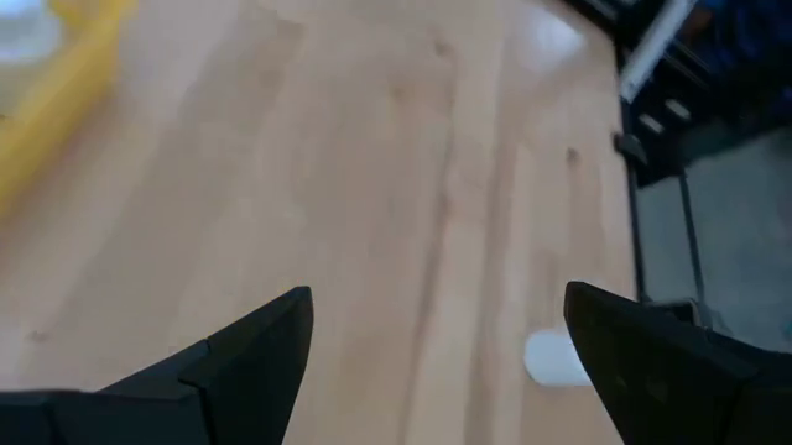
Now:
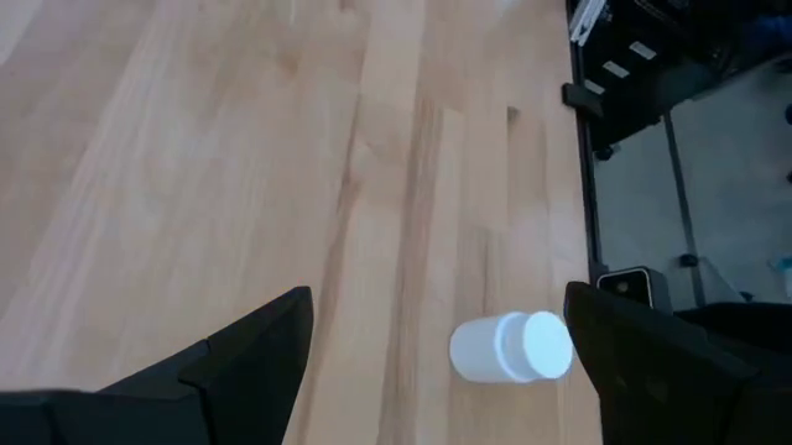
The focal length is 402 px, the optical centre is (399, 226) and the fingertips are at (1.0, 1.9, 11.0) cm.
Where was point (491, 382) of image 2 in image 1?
[560, 386]
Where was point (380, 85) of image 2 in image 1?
[468, 123]
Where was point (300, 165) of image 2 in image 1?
[406, 184]
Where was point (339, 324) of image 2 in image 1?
[435, 328]
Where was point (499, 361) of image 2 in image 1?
[567, 367]
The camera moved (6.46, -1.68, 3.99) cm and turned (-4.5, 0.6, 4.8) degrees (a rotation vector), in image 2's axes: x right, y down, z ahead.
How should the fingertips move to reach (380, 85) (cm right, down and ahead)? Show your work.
Same point in image 1: (468, 123)
Lens distortion: small
With the camera's turn undone = (468, 123) rotated by (4.5, -0.6, -4.8) degrees = (455, 83)
Shift in x = 455 - 380 = 75 px
Pixels from centre = 455 - 399 = 56 px
Depth = (focal length * move right - pixels from centre * move ahead) / shift = (402 * 6.46 - 56 * 3.99) / 75 = (2596.92 - 223.44) / 75 = 2373.48 / 75 = 31.6 cm
Right of the camera = (x - centre x) * depth / focal length = (380 - 399) * 31.6 / 402 = -1.5 cm
Down from the camera = (y - centre y) * depth / focal length = (85 - 226) * 31.6 / 402 = -11.1 cm
From the fingertips = (right, down, depth) - fingertips = (-1.5, -11.1, 31.6) - (1.0, 1.9, 11.0) = (-2.5, -13.0, 20.6) cm
Would closing now pinch that exact spot? no
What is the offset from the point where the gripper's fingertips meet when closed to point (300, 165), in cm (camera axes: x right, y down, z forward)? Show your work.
Same point in image 1: (406, 184)
Lens distortion: small
With the camera's turn undone = (406, 184) rotated by (4.5, -0.6, -4.8) degrees = (397, 152)
Shift in x = 397 - 300 = 97 px
Pixels from centre = 397 - 399 = -2 px
Depth = (focal length * move right - pixels from centre * move ahead) / shift = (402 * 6.46 - (-2) * 3.99) / 97 = (2596.92 - (-7.98)) / 97 = 2604.9 / 97 = 26.9 cm
Right of the camera = (x - centre x) * depth / focal length = (300 - 399) * 26.9 / 402 = -6.6 cm
Down from the camera = (y - centre y) * depth / focal length = (165 - 226) * 26.9 / 402 = -4.1 cm
From the fingertips = (right, down, depth) - fingertips = (-6.6, -4.1, 26.9) - (1.0, 1.9, 11.0) = (-7.6, -6.0, 15.9) cm
Would closing now pinch that exact spot? no
